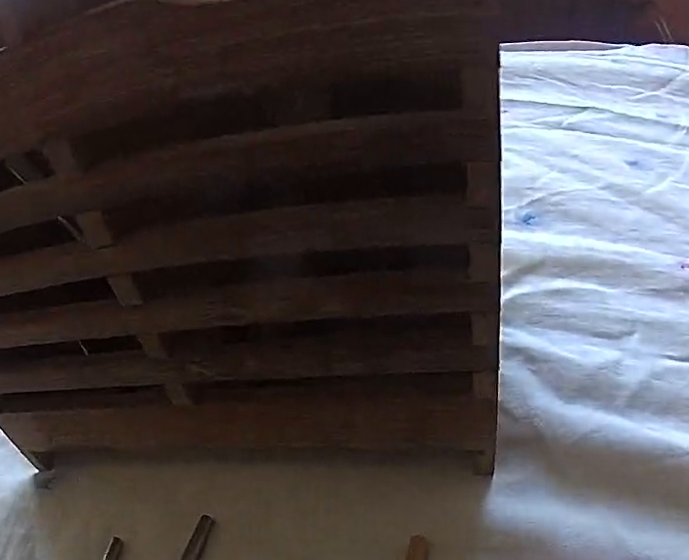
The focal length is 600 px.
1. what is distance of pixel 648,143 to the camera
The depth is 247 mm.
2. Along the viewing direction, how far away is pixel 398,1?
The depth is 73 mm.
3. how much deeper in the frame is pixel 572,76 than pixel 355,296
Close to 217 mm.
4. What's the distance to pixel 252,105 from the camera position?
Looks like 85 mm.
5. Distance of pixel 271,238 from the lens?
About 99 mm.
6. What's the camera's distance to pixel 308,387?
Pixel 308,387 sits about 121 mm away.
